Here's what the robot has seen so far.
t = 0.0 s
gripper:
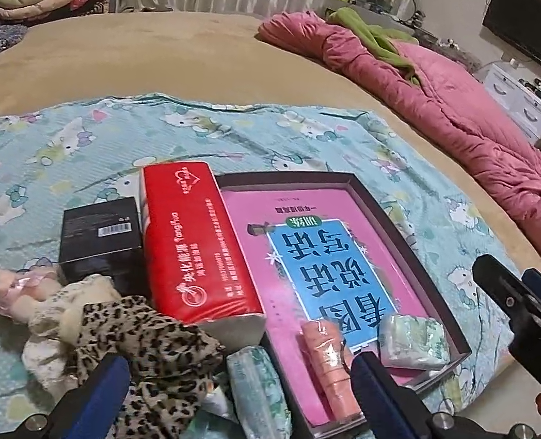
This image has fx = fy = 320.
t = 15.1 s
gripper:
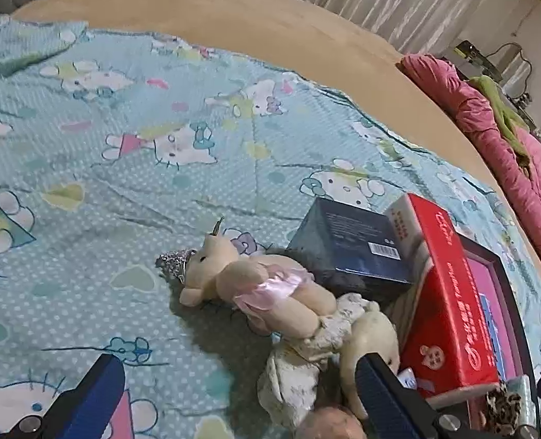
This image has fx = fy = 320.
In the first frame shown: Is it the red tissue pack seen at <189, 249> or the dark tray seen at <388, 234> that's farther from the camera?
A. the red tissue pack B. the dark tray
B
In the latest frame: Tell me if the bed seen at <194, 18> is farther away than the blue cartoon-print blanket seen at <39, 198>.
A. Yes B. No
A
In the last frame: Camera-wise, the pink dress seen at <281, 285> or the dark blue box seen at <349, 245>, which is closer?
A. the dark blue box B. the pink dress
B
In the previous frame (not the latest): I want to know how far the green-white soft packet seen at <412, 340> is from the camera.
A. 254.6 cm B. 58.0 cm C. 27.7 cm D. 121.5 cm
C
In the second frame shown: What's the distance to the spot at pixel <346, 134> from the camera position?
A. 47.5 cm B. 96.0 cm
A
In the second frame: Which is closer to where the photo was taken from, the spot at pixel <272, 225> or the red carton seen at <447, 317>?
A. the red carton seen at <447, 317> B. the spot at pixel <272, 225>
A
